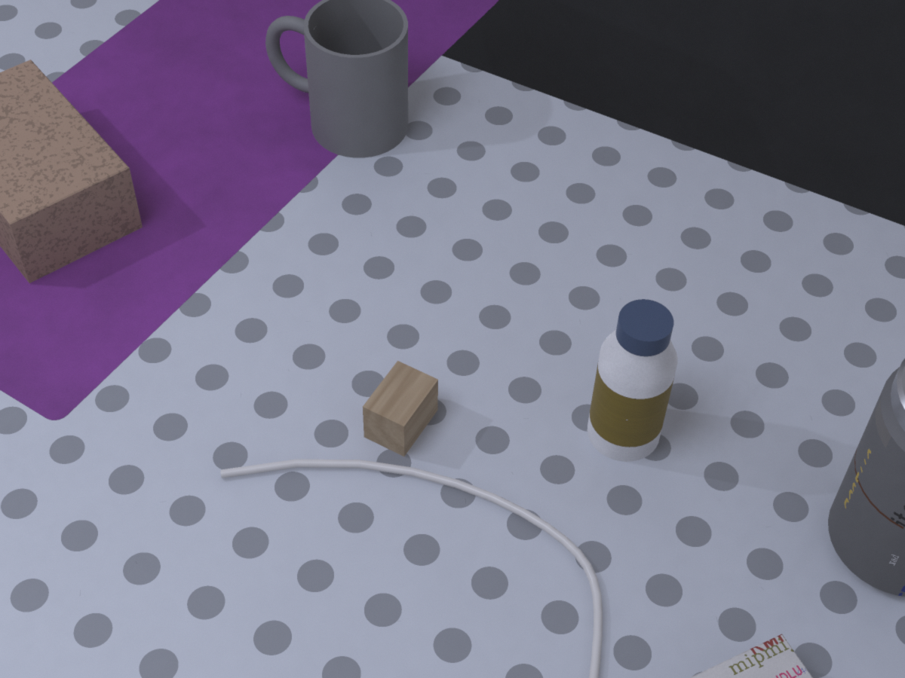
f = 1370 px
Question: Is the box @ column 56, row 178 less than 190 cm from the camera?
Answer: Yes

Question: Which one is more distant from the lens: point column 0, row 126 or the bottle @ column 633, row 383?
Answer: Point column 0, row 126

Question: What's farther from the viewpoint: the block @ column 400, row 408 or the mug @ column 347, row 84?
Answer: The mug

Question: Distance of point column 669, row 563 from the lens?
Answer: Roughly 76.7 cm

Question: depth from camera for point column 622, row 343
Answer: Roughly 74.6 cm

